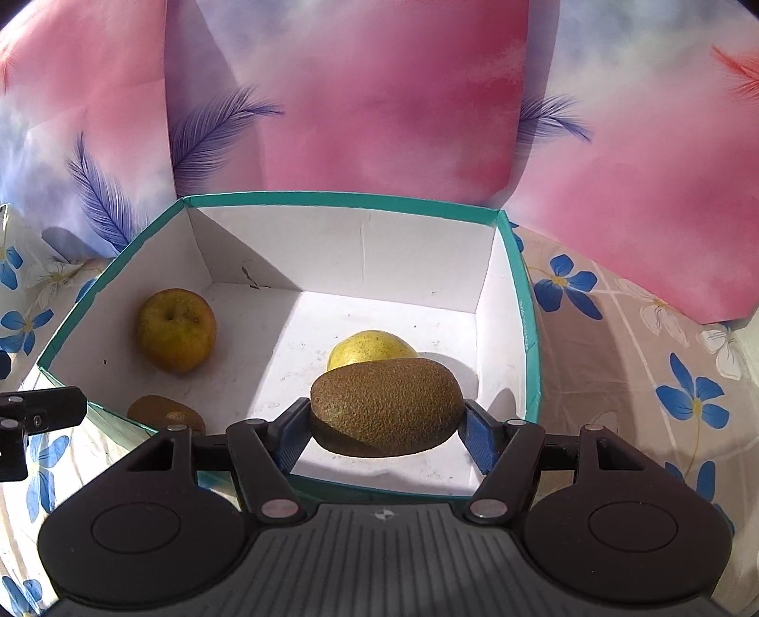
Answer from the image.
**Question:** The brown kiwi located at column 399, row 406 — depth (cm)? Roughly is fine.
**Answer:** Roughly 11 centimeters from the viewpoint.

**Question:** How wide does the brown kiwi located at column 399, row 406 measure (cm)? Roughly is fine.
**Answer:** About 3 centimeters, judging by the image.

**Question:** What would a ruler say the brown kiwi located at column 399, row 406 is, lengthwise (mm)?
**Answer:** Best guess, 54 millimeters.

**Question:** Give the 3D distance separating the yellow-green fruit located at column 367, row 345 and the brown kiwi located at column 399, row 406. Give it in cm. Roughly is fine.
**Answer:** approx 11 centimeters

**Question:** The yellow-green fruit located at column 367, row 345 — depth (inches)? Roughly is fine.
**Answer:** Roughly 9 inches from the viewpoint.

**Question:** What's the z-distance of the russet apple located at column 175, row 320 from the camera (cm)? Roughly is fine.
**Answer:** 24 centimeters, roughly.

